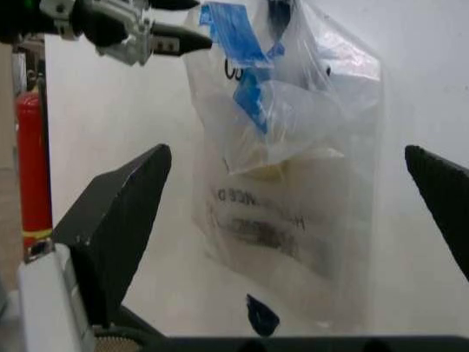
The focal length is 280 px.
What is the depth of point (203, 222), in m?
0.539
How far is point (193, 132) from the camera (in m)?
0.539
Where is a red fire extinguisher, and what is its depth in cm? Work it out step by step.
Location: (31, 136)
Edges: (19, 170), (48, 169)
Span in pixels = √((48 − 19)² + (170 − 169)²) = 29 px
Real span ≈ 9.1 cm
Depth = focal length × real span ÷ span in pixels = 280 × 9.1 ÷ 29 = 87.9 cm
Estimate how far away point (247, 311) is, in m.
0.502
